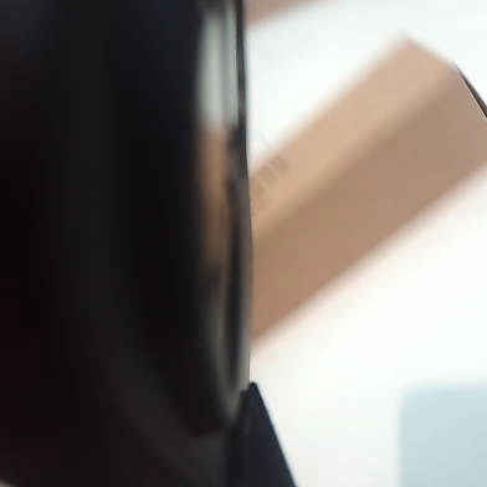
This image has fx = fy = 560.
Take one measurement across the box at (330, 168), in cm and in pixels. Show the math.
Physical size ≈ 8.1 cm
Edge pixels: (301, 130), (383, 239)
Apparent size = √((383 - 301)² + (239 - 130)²) = 136 px
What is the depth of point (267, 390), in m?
0.322
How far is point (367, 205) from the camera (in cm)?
31.9
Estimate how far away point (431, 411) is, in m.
0.251
